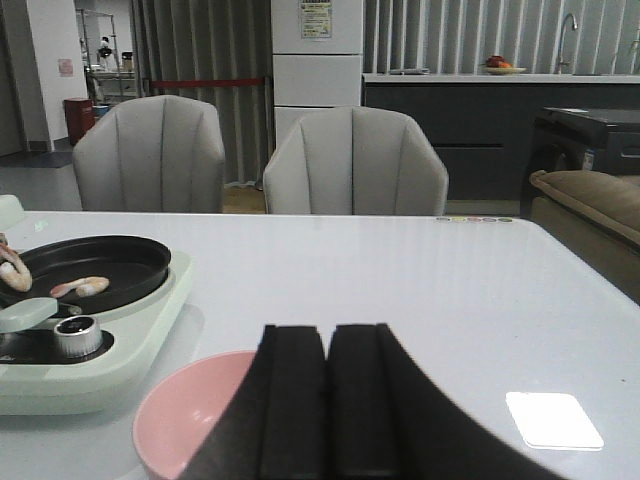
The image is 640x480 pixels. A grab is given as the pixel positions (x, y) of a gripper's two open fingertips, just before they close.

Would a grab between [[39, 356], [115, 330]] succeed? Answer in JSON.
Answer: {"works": true}

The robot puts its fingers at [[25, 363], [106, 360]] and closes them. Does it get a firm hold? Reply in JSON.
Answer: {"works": false, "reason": "misses"}

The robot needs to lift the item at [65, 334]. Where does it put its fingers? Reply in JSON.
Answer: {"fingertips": [[39, 352], [117, 334]]}

